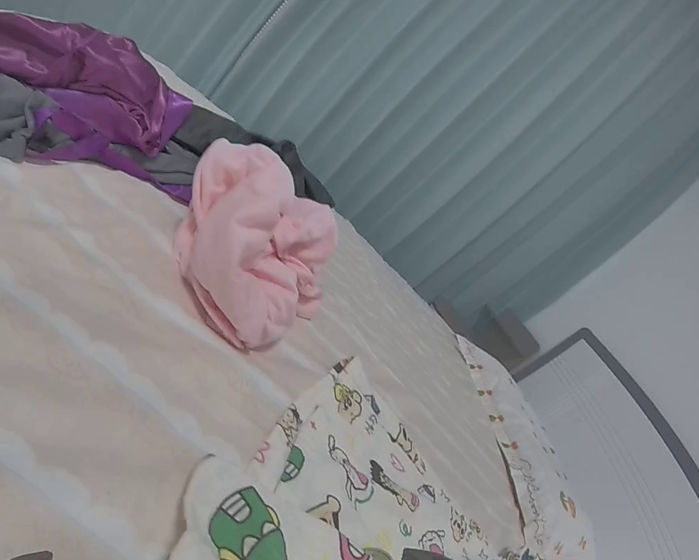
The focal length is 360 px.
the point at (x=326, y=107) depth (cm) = 140.4
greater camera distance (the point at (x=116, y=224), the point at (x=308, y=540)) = point at (x=116, y=224)
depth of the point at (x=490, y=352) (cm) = 163.4
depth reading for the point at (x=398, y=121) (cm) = 143.9
